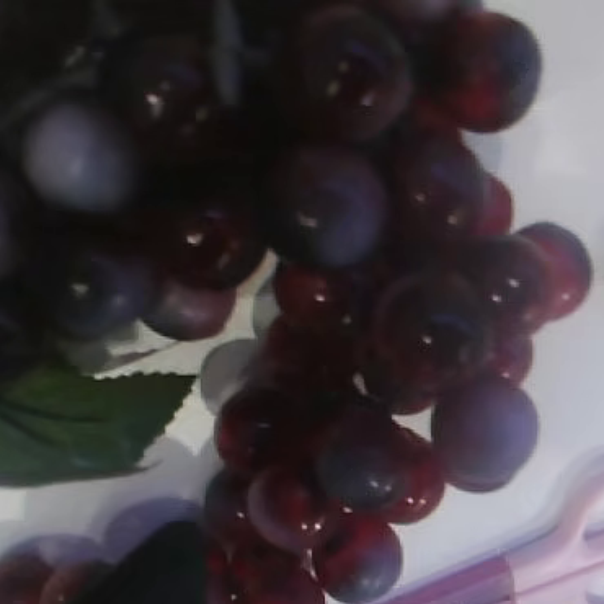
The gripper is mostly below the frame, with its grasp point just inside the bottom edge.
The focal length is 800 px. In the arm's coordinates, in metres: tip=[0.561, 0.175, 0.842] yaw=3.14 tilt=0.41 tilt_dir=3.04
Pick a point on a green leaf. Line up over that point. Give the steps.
Green leaf: at (84, 441)
Going straight down, the gripper lands at: (366, 496)
Error right in the picture ≈ -0.044 m
Error up in the picture ≈ 0.010 m
Picture right, in the arm's axes = (cos(yaw), sin(yaw)) = (cos(3.14), sin(3.14)) = (-1.000, 0.002)
Picture up, in the arm's axes = (-sin(yaw), cos(yaw)) = (-0.002, -1.000)
Move = error right × picture right + error up × picture up = -0.044 × (-1.000, 0.002) + 0.010 × (-0.002, -1.000) = (0.044, -0.010) m
Target = tip + move = (0.561, 0.175) + (0.044, -0.010) = (0.605, 0.165) m
Length of the move = √(0.044² + (-0.010)²) = 0.045 m
Lined up already (within 0.02 m)? 0.045 ≥ 0.02, so no
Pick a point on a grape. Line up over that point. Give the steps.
Grape: at (327, 191)
Going straight down, the gripper lands at: (366, 496)
Error right in the picture ≈ -0.008 m
Error up in the picture ≈ 0.056 m
Picture right, in the arm's axes = (cos(yaw), sin(yaw)) = (cos(3.14), sin(3.14)) = (-1.000, 0.002)
Picture up, in the arm's axes = (-sin(yaw), cos(yaw)) = (-0.002, -1.000)
Move = error right × picture right + error up × picture up = -0.008 × (-1.000, 0.002) + 0.056 × (-0.002, -1.000) = (0.008, -0.056) m
Target = tip + move = (0.561, 0.175) + (0.008, -0.056) = (0.569, 0.119) m
Length of the move = √(0.008² + (-0.056)²) = 0.057 m
Lined up already (within 0.02 m)? 0.057 ≥ 0.02, so no
